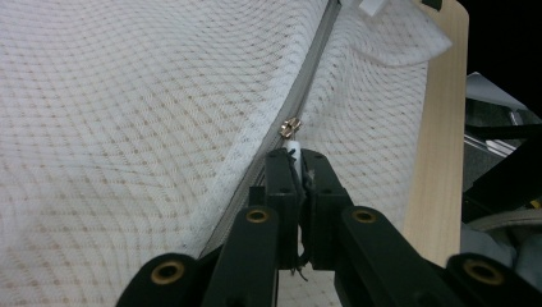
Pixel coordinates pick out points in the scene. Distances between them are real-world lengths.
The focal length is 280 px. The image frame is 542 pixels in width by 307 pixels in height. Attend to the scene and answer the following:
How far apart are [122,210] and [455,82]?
0.27 metres

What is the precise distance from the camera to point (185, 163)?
141mm

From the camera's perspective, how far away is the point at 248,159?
12.3cm

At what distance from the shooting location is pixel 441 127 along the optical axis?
20.3 centimetres

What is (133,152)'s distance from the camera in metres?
0.14

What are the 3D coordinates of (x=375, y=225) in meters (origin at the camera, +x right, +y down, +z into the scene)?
(0.025, 0.017, 0.065)

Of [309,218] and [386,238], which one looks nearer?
[386,238]

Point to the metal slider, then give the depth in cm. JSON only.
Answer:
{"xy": [290, 125], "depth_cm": 13.8}

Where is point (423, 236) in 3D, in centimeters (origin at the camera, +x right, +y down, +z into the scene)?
(8.7, 4.7, 15.4)

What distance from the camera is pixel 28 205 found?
0.12 m

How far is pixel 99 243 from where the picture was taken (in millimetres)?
119

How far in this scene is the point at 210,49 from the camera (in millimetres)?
181

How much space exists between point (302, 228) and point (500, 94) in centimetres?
145.7

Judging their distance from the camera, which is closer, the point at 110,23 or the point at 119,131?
the point at 119,131

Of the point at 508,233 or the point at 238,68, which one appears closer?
the point at 238,68

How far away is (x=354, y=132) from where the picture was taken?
17.3 cm

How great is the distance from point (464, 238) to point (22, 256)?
301 millimetres

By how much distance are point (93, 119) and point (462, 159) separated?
0.23 m
